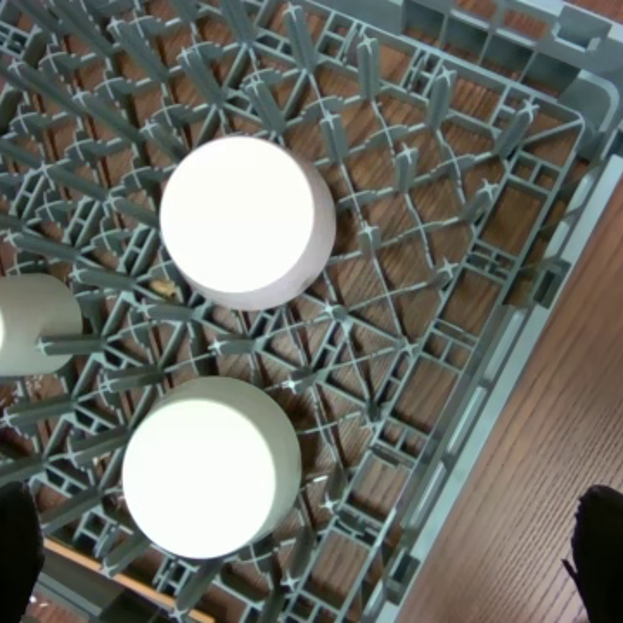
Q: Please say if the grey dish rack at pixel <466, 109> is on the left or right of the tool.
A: Right, as far as I can tell.
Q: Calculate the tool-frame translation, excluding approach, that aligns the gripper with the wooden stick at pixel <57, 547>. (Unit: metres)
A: The gripper should go 0.187 m to the left and 0.265 m down.
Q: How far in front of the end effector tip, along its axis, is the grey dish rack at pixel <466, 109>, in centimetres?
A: Close to 37.2 cm.
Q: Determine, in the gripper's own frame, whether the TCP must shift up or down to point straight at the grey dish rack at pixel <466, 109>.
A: Move up.
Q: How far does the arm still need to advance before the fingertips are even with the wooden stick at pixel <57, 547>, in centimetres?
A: 23.3 cm along the approach axis.
